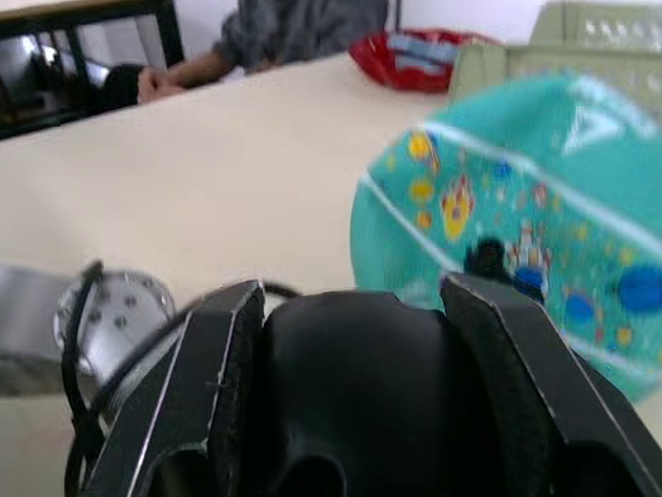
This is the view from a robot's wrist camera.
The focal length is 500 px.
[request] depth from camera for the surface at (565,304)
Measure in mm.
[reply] 217mm
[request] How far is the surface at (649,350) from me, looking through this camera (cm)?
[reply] 19.8cm
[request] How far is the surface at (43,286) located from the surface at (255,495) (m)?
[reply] 0.202m
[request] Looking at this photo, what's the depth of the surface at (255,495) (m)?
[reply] 0.067m
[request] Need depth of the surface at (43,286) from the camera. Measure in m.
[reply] 0.224m
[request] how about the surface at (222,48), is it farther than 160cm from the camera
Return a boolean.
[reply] False
